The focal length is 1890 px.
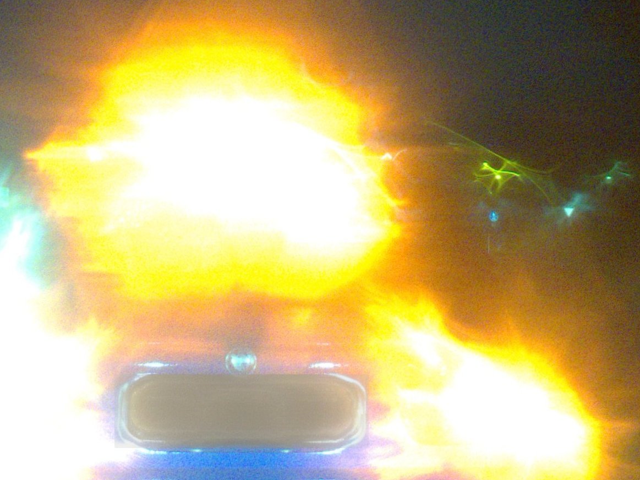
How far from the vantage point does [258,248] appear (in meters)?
5.29

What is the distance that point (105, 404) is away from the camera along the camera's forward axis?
5.27 m

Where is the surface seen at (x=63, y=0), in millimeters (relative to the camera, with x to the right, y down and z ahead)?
(-715, -662, 5263)

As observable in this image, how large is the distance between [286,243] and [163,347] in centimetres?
46

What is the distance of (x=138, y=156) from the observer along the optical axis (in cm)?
548

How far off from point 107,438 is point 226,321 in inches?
18.3

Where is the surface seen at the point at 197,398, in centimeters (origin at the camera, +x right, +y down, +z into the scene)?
(-34, 44, 528)

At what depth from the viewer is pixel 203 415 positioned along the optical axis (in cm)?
525

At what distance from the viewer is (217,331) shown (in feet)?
17.3

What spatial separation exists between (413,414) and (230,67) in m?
1.09

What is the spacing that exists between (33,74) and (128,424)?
3.34ft

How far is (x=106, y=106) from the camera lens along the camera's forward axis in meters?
5.34

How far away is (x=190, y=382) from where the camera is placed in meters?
5.29

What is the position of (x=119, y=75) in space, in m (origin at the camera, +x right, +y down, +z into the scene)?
(-0.57, -0.46, 5.33)

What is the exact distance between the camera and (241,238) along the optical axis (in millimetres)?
5275

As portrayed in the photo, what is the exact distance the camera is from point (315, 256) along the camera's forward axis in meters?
5.32

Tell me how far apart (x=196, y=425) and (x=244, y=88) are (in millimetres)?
947

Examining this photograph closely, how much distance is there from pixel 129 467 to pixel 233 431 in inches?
12.1
